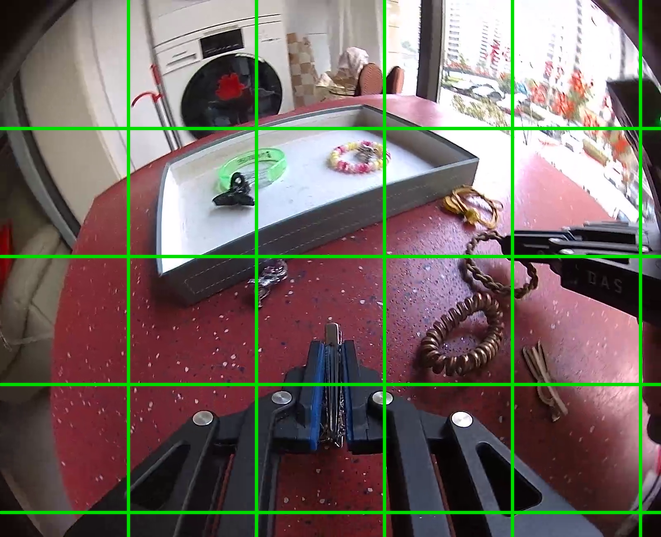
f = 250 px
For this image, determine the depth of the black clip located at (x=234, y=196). 0.206 m
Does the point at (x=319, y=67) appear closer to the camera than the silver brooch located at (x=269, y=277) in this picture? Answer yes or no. No
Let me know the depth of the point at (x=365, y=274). 0.169 m
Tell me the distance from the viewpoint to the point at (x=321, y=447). 0.107 m
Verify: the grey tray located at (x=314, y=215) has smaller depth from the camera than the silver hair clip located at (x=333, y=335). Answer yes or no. No
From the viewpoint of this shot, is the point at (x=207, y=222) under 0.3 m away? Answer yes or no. Yes
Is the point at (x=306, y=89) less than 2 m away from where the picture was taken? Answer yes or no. Yes
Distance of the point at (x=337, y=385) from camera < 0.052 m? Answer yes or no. No
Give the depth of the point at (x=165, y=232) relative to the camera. 0.167 m
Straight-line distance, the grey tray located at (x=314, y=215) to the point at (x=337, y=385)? 0.103 m
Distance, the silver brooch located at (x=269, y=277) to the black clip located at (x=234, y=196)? 0.099 m
